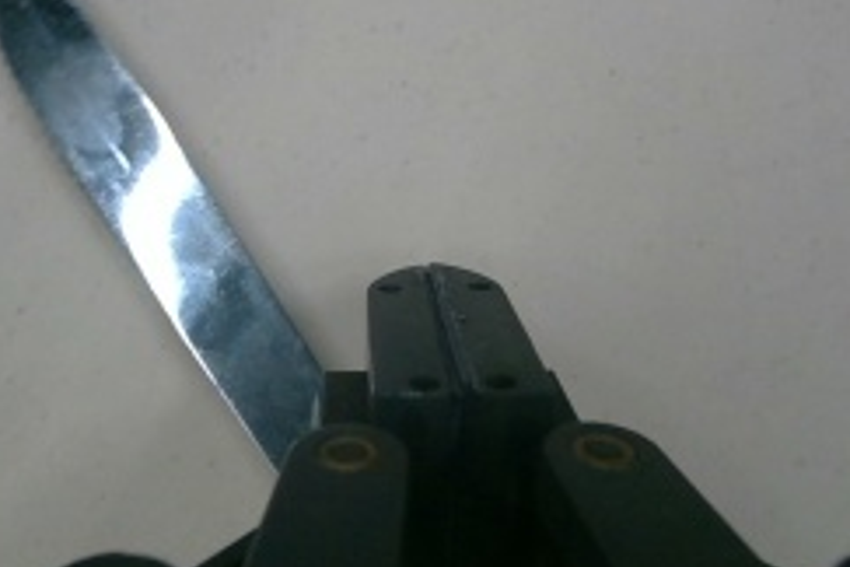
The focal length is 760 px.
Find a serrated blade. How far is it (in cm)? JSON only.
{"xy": [106, 127], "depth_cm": 11.9}
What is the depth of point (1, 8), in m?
0.122
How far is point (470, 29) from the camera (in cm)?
12.8
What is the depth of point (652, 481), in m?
0.068
